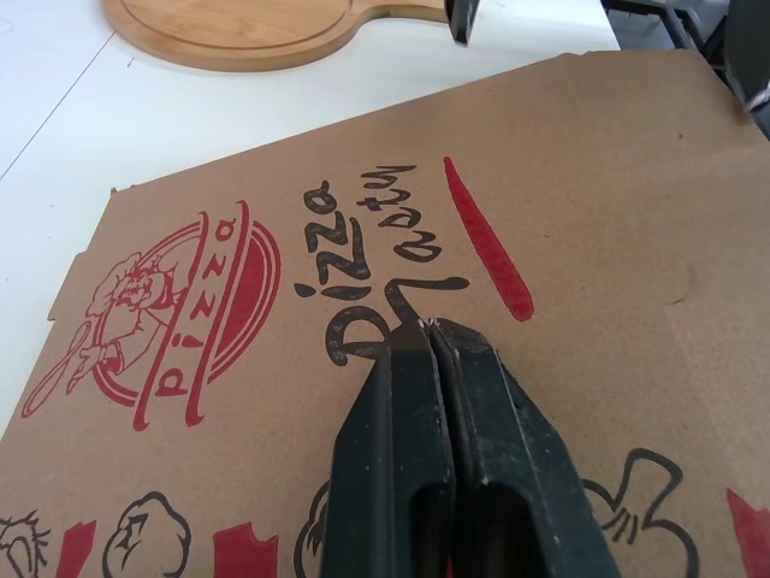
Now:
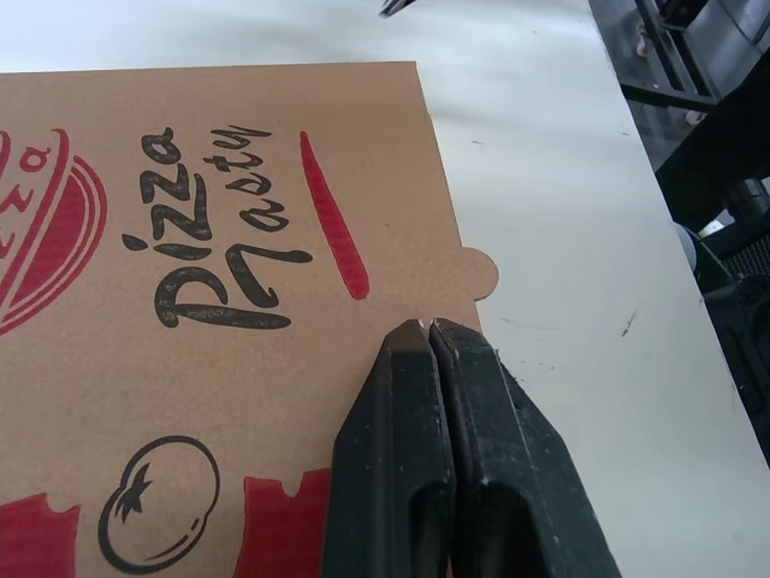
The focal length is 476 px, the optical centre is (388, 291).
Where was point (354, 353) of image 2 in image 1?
hidden
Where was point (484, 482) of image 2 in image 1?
on the gripper
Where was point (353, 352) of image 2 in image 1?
hidden
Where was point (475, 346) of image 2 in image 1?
on the gripper
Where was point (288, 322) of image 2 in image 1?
hidden
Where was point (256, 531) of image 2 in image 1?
out of view
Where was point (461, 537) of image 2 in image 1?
on the gripper
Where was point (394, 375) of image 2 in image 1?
on the gripper
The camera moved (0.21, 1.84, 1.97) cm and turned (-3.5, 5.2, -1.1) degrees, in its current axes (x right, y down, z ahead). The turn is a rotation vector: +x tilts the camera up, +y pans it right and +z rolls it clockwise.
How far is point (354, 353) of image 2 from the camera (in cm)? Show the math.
Same point in image 1: hidden, so can't triangulate
Depth by eye ≈ 10.3 cm
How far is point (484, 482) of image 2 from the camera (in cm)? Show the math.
Same point in image 1: it moves with the camera, so can't triangulate
Depth by eye ≈ 5.7 cm
